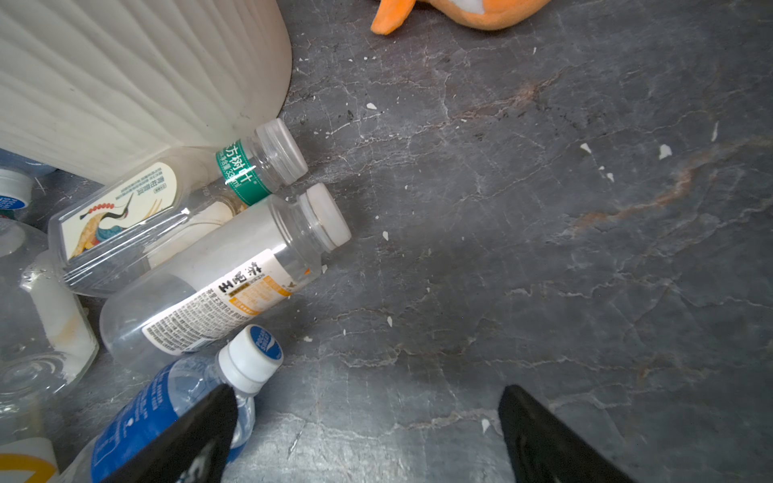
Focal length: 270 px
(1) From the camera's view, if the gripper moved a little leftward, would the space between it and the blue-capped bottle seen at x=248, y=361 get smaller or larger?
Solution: Smaller
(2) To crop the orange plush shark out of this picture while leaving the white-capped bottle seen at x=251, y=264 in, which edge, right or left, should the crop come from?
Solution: Right
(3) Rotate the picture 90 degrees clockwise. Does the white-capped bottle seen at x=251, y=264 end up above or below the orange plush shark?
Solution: Above
